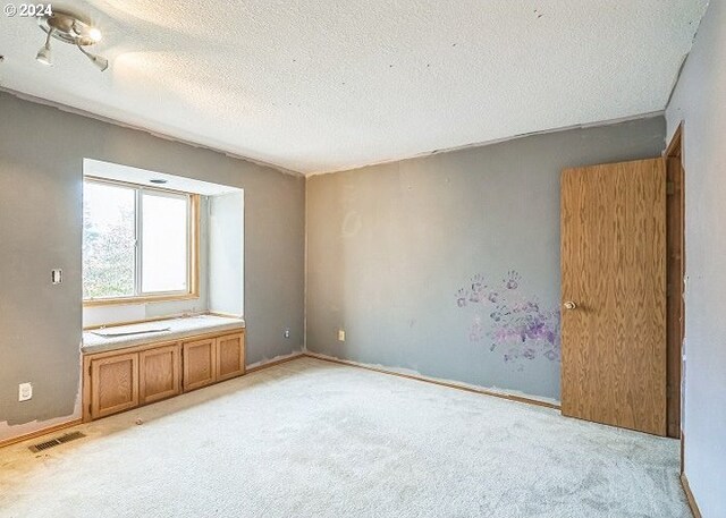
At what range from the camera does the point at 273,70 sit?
2301 mm

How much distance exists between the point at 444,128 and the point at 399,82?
3.13 feet

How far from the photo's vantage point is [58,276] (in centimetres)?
285

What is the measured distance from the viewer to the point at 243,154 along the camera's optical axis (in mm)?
4148

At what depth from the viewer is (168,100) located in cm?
275

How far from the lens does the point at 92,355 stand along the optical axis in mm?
3006

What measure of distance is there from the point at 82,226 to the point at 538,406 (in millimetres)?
3957

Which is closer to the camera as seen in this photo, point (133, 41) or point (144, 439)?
point (133, 41)

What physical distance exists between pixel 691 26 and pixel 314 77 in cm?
194

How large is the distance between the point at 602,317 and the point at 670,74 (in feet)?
5.46

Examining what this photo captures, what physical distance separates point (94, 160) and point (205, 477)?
2.53 meters

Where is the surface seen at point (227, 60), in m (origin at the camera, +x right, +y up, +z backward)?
(-0.77, 1.13, -2.19)

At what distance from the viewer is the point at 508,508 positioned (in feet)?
6.30

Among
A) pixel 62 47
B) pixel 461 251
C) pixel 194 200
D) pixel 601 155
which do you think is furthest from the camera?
pixel 194 200

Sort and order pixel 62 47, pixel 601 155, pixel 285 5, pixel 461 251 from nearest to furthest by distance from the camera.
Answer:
pixel 285 5
pixel 62 47
pixel 601 155
pixel 461 251

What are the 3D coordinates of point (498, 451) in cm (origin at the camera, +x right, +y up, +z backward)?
(87, -124, -248)

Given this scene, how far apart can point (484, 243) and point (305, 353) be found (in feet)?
8.78

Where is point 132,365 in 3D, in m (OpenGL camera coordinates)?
(-1.93, -0.89, -3.23)

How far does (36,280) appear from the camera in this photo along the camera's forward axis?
2748mm

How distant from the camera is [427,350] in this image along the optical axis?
4.00 meters

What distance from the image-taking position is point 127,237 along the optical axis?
388 cm

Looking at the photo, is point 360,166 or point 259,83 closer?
point 259,83

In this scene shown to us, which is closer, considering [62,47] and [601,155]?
[62,47]
